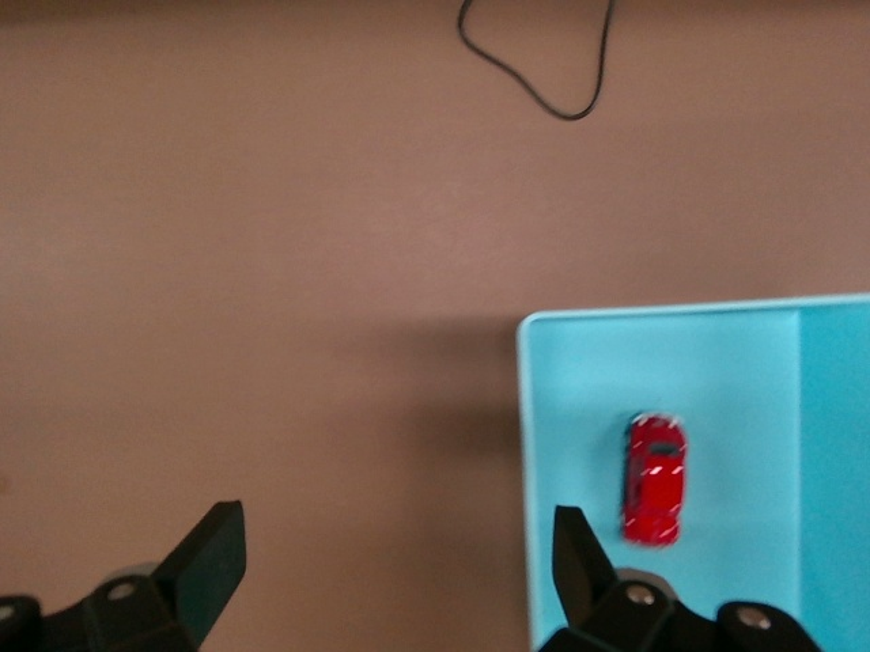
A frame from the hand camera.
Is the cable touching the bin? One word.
No
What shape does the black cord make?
A curved, V-like loop
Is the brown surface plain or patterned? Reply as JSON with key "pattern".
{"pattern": "plain"}
How much does the wrist need to advance for the fingertips to be even with the toy seen at (x=655, y=478)? Report lengths in cm.
~23.2 cm
How much left-right adjustment before the fingers are lined up with the toy seen at (x=655, y=478)? Report lengths in cm.
right by 18.1 cm
